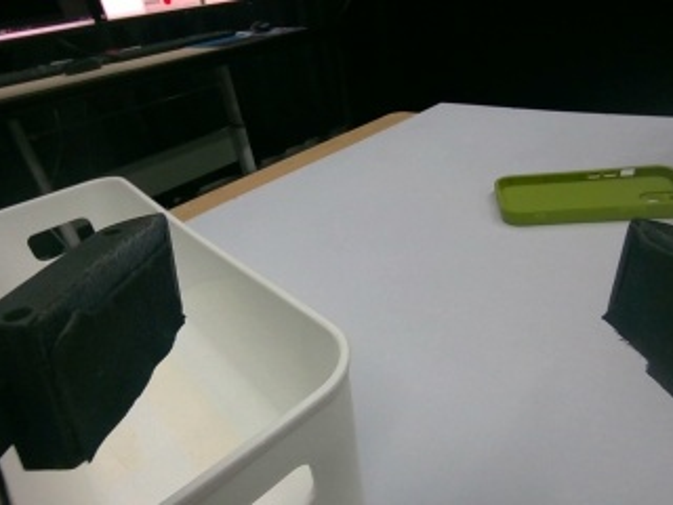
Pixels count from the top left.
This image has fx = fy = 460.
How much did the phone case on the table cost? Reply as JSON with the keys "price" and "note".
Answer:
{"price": null, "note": "The photo doesn't show what the phone case cost, so I can't tell."}
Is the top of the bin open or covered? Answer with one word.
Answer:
Open
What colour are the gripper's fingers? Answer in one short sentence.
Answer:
The gripper's fingers are black.
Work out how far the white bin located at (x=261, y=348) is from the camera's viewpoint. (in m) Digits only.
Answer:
0.207
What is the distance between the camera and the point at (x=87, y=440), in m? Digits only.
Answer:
0.066
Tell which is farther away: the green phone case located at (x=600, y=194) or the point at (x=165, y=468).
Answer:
green phone case located at (x=600, y=194)
